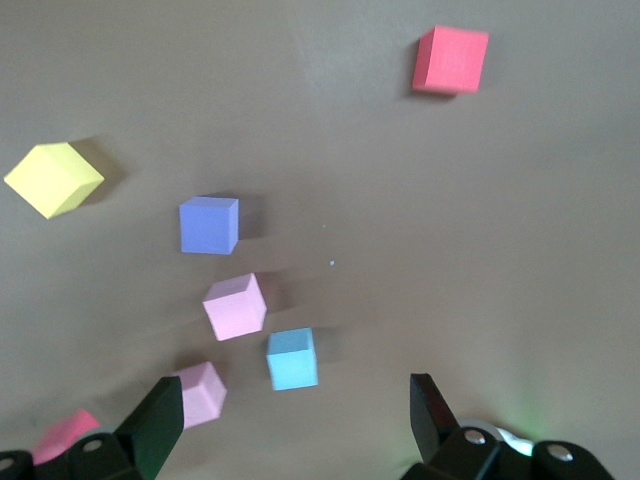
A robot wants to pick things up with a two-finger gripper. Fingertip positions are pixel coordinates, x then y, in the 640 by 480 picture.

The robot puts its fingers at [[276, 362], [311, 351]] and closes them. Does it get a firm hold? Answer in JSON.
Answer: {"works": false, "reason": "too_narrow"}

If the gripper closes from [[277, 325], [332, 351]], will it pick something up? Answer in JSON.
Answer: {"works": false, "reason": "slips"}

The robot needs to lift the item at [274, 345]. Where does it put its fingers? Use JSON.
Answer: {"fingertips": [[266, 361], [321, 353]]}

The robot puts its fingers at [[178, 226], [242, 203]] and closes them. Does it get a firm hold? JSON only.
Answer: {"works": true}

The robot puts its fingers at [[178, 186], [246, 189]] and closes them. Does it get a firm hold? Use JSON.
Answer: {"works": false, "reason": "slips"}

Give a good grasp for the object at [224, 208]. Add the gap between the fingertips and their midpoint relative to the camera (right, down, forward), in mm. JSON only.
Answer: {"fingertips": [[179, 224], [244, 229]], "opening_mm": 84, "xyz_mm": [-142, -19, 498]}

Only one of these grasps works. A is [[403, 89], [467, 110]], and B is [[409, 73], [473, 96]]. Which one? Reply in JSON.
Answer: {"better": "B", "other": "slips"}

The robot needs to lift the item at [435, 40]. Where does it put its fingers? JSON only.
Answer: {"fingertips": [[426, 97], [469, 29]]}

